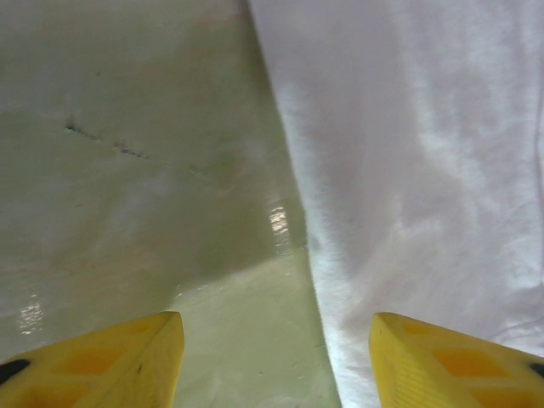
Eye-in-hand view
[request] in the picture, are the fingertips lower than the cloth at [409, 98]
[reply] Yes.
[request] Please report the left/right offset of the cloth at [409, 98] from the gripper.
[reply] Roughly 4.7 centimetres right.
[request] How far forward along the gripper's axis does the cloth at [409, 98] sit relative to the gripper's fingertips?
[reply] 5.4 centimetres more.
